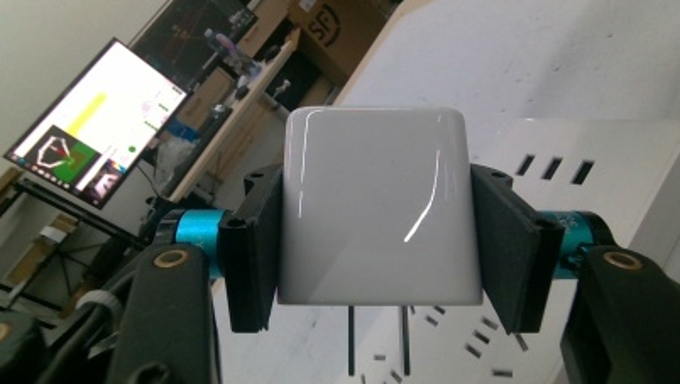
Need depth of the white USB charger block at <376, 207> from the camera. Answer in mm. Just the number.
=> 79
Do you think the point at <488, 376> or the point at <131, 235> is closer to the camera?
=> point at <488, 376>
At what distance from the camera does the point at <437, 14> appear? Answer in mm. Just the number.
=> 451
